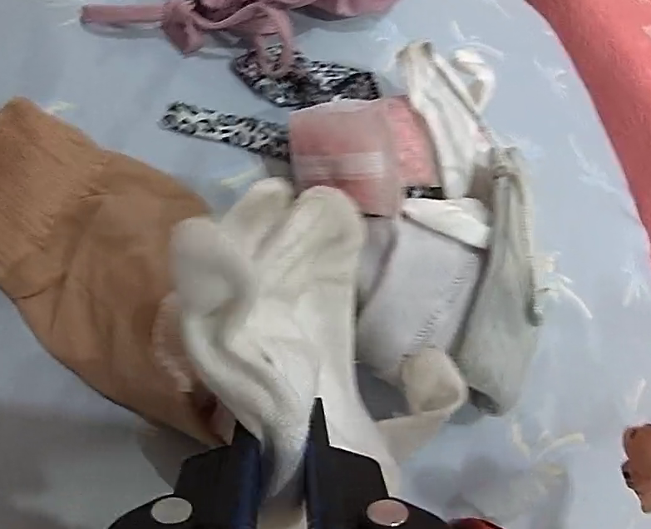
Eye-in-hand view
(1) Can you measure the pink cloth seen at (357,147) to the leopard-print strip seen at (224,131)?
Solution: The straight-line distance between the pink cloth seen at (357,147) and the leopard-print strip seen at (224,131) is 0.056 m.
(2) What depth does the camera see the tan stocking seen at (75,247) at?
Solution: The tan stocking seen at (75,247) lies at roughly 0.140 m from the camera.
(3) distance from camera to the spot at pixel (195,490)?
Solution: The distance between the lens and the spot at pixel (195,490) is 0.082 m.
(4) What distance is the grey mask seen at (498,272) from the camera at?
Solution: The grey mask seen at (498,272) has a depth from the camera of 0.162 m.
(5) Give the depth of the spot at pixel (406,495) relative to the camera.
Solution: Relative to the camera, the spot at pixel (406,495) sits at a depth of 0.169 m.
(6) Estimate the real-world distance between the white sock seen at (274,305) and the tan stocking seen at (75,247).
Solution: Straight-line distance, the white sock seen at (274,305) to the tan stocking seen at (75,247): 0.072 m.
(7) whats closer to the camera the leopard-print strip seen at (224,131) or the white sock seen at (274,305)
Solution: For the leopard-print strip seen at (224,131) versus the white sock seen at (274,305), closer to the camera is the white sock.
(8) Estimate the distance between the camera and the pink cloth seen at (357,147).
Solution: Seen from the camera, the pink cloth seen at (357,147) lies at a depth of 0.181 m.
